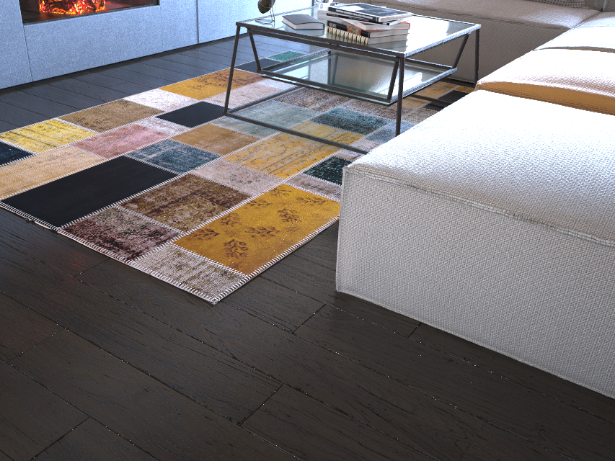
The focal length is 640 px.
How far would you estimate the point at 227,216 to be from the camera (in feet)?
6.46

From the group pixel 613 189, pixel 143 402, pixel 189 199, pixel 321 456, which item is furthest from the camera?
pixel 189 199

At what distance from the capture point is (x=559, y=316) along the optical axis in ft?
4.29

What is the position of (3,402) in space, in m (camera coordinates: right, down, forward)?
(-0.60, 0.34, 1.24)

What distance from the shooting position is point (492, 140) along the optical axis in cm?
157

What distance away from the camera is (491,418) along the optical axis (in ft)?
4.17

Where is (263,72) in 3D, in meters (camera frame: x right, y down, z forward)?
(-0.18, -0.66, 2.69)

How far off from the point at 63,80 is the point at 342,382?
2.51 meters

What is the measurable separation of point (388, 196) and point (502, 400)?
503mm

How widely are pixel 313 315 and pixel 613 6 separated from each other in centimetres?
308

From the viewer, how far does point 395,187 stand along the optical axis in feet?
4.74

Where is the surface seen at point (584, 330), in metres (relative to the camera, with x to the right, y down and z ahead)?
(0.56, 0.20, 1.29)

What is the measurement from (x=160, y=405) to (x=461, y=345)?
2.26ft

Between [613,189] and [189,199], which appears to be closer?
[613,189]

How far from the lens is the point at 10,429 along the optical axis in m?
1.18

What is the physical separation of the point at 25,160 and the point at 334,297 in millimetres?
1315

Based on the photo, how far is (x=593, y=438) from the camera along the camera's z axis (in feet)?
4.06

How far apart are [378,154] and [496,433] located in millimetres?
683

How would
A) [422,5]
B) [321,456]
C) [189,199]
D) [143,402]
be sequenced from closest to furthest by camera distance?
[321,456], [143,402], [189,199], [422,5]

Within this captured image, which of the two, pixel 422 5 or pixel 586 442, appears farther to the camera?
pixel 422 5

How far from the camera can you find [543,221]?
1286mm

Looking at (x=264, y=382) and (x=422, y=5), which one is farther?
(x=422, y=5)

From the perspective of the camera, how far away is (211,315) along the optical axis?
5.02 ft
